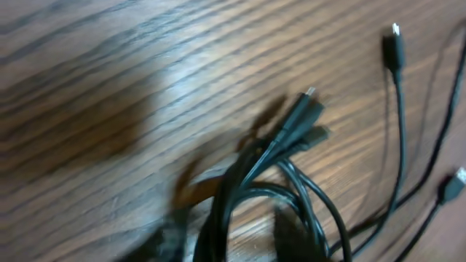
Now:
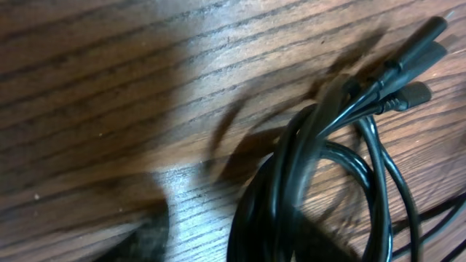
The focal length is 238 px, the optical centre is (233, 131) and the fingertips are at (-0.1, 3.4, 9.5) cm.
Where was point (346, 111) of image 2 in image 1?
[257, 165]
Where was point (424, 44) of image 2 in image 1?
[300, 110]
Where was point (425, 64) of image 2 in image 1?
[310, 118]
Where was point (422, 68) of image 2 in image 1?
[310, 121]
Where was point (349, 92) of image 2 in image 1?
[261, 148]
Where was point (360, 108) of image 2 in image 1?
[270, 158]
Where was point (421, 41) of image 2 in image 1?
[296, 110]
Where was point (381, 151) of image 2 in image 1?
[306, 181]
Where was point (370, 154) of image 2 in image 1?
[295, 186]
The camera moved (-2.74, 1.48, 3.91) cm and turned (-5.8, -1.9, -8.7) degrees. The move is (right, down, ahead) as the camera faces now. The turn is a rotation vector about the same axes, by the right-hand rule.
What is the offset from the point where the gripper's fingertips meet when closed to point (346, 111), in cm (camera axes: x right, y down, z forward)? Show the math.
Same point in image 1: (257, 165)
Lens distortion: small
Corrected for the turn = (257, 165) rotated by (5.8, 1.9, 8.7) degrees = (261, 145)
Shift in x = 261 - 346 = -85 px
Pixels from centre = 261 - 233 = 28 px
Depth = (focal length · move right - pixels from centre · move ahead) / shift = (238 · (-2.74) - 28 · 3.91) / (-85) = (-652.12 - 109.48) / (-85) = -761.6 / (-85) = 9.0 cm
Right of the camera = (x - centre x) · depth / focal length = (346 - 233) · 9.0 / 238 = 4.3 cm
Down from the camera = (y - centre y) · depth / focal length = (111 - 131) · 9.0 / 238 = -0.8 cm
From the fingertips = (right, down, depth) - fingertips = (4.3, -0.8, 9.0) - (-0.1, 3.4, 9.5) = (4.4, -4.2, -0.5) cm
Is that point where the fingertips would close? no
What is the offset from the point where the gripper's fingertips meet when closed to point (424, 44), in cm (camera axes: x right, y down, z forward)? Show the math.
Same point in image 1: (300, 110)
Lens distortion: small
Corrected for the turn = (300, 110) rotated by (5.8, 1.9, 8.7) degrees = (314, 96)
Shift in x = 314 - 424 = -110 px
Pixels from centre = 314 - 233 = 81 px
Depth = (focal length · move right - pixels from centre · move ahead) / shift = (238 · (-2.74) - 81 · 3.91) / (-110) = (-652.12 - 316.71) / (-110) = -968.83 / (-110) = 8.8 cm
Right of the camera ≈ 7.2 cm
Down from the camera ≈ -3.3 cm
From the fingertips = (right, down, depth) - fingertips = (7.2, -3.3, 8.8) - (-0.1, 3.4, 9.5) = (7.3, -6.7, -0.7) cm
Is that point where the fingertips would close? no
